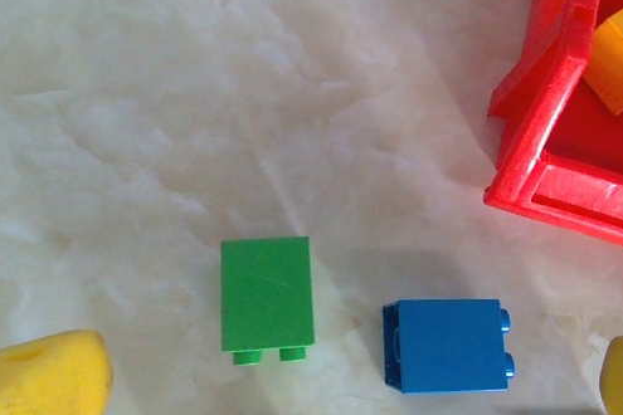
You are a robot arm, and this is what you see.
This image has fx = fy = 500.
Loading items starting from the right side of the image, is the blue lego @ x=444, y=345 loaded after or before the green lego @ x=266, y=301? Before.
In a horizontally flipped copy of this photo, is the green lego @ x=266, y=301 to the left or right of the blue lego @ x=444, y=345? Right.
